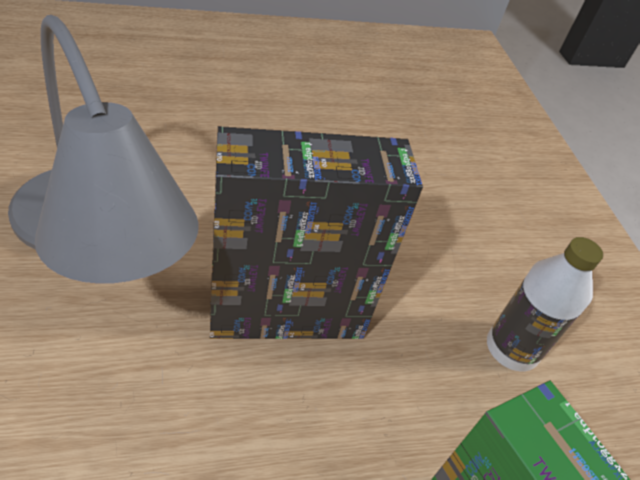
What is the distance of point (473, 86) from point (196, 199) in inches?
21.11

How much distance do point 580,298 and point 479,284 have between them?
166 mm

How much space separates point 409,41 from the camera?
41.69 inches

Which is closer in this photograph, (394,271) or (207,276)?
(207,276)

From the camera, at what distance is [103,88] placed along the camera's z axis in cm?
82.7

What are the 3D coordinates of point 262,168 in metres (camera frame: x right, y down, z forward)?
(-0.043, -0.053, 0.439)

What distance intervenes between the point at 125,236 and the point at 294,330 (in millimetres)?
253

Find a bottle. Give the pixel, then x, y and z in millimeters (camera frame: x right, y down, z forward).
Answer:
[545, 306], at (209, 62, 546)

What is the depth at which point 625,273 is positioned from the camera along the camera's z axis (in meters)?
0.746

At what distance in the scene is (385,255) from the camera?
514 millimetres

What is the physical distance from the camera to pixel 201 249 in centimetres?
66.2

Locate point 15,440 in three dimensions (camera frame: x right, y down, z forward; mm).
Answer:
(-255, 168, 493)

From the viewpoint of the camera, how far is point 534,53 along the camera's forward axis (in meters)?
2.425

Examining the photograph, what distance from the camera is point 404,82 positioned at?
964 millimetres

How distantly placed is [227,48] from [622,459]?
2.560 ft

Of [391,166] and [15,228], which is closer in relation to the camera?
[391,166]

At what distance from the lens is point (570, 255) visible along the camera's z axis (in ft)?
1.710

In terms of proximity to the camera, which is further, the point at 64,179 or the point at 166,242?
the point at 166,242
